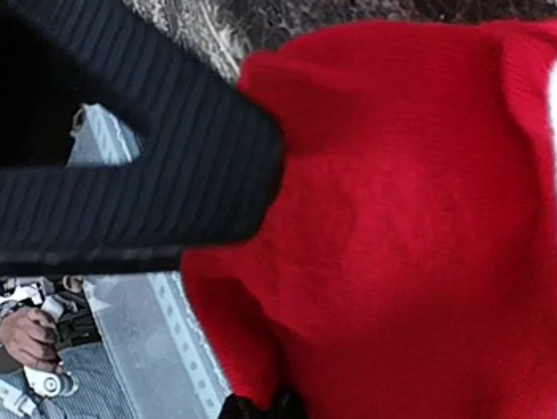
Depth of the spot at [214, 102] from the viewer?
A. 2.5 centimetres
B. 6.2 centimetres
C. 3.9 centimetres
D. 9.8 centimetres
B
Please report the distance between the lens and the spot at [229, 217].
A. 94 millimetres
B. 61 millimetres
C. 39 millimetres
B
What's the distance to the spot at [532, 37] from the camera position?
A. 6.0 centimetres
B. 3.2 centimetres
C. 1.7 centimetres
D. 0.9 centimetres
A
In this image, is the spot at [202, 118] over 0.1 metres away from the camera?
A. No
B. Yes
A
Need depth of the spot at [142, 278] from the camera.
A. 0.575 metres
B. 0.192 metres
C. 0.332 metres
C
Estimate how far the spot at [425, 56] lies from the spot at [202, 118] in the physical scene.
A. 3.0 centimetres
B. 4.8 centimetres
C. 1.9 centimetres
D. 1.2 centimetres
A
